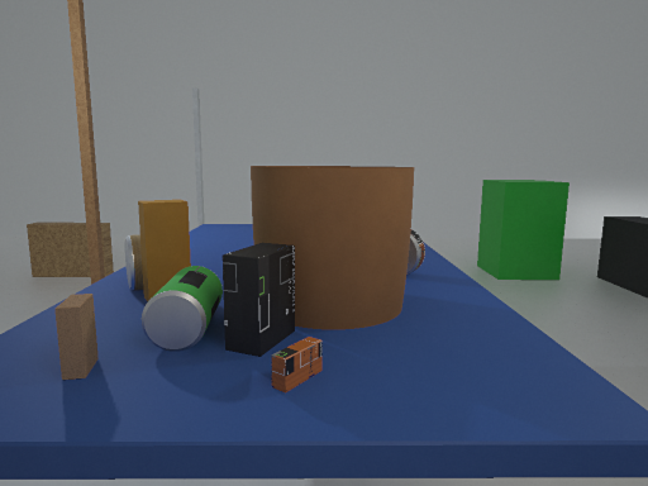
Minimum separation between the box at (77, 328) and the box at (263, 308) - 125 millimetres
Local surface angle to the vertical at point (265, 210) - 1°
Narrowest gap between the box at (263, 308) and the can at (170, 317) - 18 millimetres
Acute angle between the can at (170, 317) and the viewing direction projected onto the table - 4°
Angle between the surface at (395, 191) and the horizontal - 89°
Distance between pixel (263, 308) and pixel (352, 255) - 123 millimetres
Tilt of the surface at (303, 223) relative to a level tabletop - 88°
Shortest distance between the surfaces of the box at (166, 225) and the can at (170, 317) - 60 millimetres
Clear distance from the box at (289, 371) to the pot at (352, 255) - 99 millimetres
